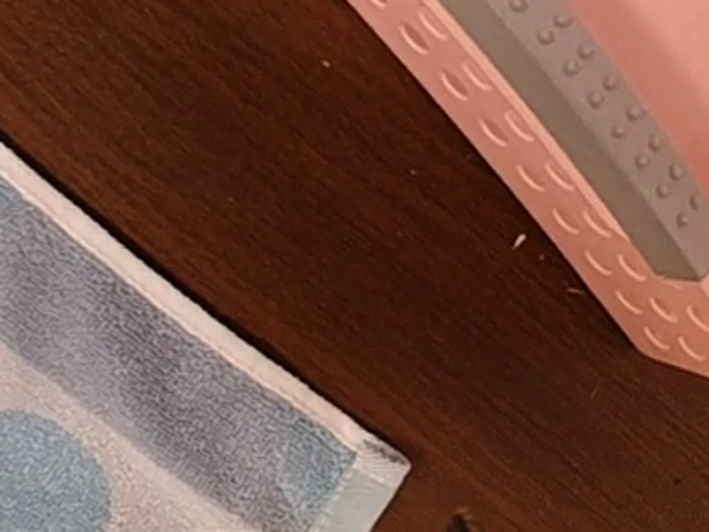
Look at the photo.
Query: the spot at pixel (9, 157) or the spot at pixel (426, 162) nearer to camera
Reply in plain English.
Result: Of the spot at pixel (9, 157) and the spot at pixel (426, 162), the lower depth value goes to the spot at pixel (9, 157).
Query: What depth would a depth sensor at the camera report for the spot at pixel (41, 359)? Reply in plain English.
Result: From where the picture was taken, the spot at pixel (41, 359) is about 160mm away.
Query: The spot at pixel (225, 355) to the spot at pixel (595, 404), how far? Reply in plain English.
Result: The direct distance between the spot at pixel (225, 355) and the spot at pixel (595, 404) works out to 111mm.
